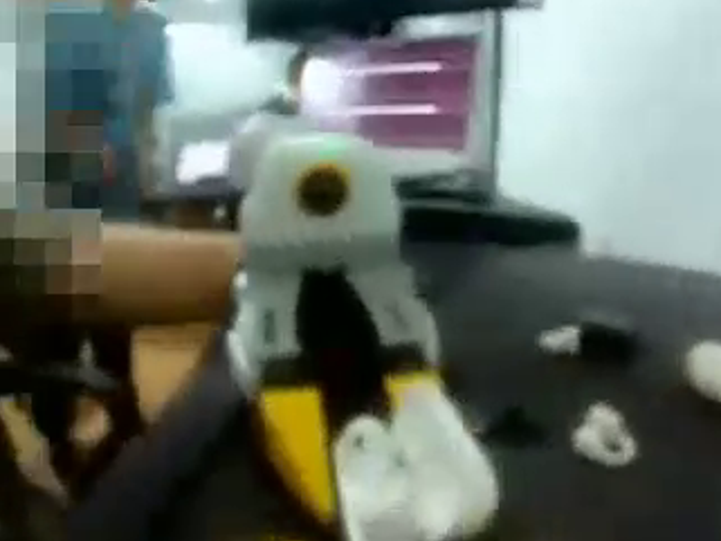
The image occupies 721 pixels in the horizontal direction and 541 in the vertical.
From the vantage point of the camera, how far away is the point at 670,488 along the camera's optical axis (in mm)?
154

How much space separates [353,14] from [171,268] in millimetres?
671

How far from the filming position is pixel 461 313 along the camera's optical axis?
386mm

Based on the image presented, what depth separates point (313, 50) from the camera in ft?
2.982

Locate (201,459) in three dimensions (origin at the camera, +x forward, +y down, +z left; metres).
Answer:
(0.180, 0.077, 0.068)

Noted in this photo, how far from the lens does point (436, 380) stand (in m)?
0.174

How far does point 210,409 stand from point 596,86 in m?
1.370

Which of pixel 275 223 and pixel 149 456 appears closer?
pixel 149 456

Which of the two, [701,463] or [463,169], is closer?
[701,463]

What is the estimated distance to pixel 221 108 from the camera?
8.498 feet

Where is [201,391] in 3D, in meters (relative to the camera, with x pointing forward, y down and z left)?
(0.239, 0.063, 0.086)

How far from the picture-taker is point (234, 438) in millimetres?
197

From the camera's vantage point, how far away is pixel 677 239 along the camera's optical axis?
0.831 m

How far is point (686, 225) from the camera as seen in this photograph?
79.5cm

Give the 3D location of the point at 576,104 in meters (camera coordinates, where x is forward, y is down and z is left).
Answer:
(1.341, -0.548, -0.668)

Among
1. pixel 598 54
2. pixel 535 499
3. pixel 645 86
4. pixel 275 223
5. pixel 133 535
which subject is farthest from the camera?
pixel 598 54

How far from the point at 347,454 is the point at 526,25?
2.107m

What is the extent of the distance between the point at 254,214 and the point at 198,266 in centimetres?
12.7

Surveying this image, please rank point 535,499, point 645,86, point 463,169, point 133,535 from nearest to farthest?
point 133,535
point 535,499
point 463,169
point 645,86

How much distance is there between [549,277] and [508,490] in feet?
1.383

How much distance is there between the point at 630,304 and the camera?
1.450 ft

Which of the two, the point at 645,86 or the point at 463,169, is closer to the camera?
the point at 463,169

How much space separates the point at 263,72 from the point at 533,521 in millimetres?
2777
